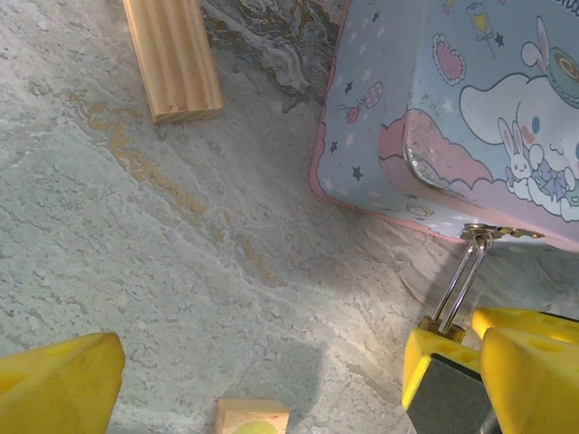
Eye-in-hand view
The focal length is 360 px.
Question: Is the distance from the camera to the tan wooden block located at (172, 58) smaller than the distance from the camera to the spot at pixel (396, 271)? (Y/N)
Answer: Y

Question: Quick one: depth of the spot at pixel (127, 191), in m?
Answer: The spot at pixel (127, 191) sits about 0.150 metres away.

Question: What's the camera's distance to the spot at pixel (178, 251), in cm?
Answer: About 15.8 centimetres from the camera.

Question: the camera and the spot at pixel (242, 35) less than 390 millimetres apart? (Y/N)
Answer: Y

